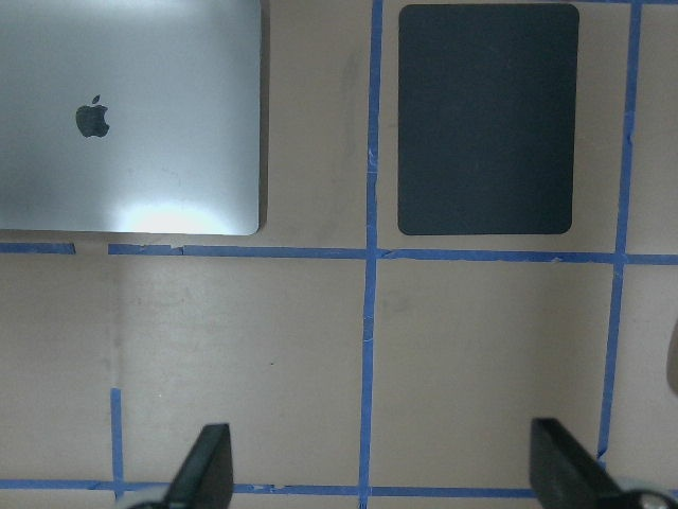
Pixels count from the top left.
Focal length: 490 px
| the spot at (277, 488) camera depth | 0.496 m |
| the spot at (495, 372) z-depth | 0.484 m |
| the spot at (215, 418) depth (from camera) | 0.488 m |
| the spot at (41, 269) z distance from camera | 0.471 m |
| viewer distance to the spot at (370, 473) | 0.494 m |
